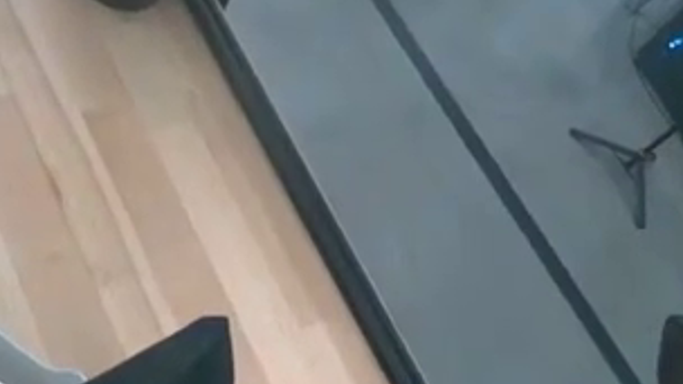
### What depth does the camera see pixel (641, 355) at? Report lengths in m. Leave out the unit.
2.03

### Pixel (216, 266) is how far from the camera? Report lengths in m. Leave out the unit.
0.61

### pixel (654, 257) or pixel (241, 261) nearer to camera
pixel (241, 261)

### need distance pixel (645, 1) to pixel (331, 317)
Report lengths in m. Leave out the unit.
3.00

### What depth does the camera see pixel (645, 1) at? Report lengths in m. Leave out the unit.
3.14

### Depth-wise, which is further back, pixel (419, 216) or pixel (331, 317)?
pixel (419, 216)

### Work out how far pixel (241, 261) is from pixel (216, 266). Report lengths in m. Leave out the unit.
0.02

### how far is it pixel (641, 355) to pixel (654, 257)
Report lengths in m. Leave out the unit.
0.42

